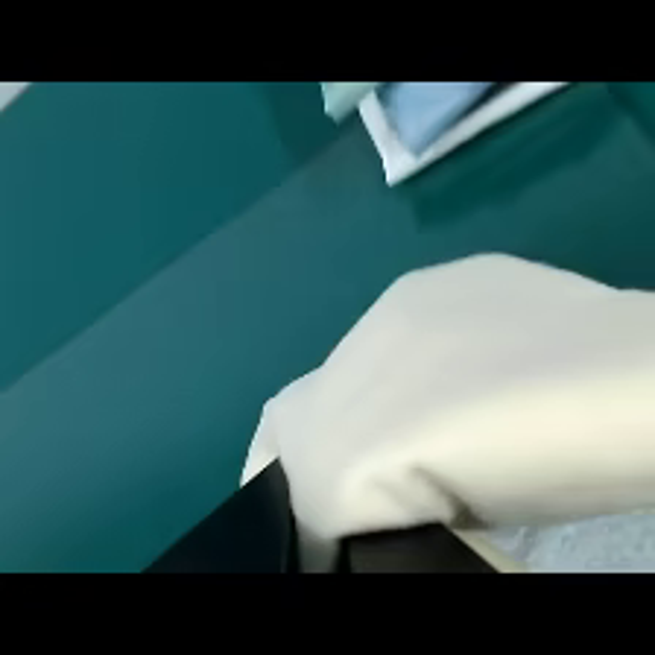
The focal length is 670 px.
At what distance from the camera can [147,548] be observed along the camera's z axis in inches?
16.78

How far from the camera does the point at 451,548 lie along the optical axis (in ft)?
0.371
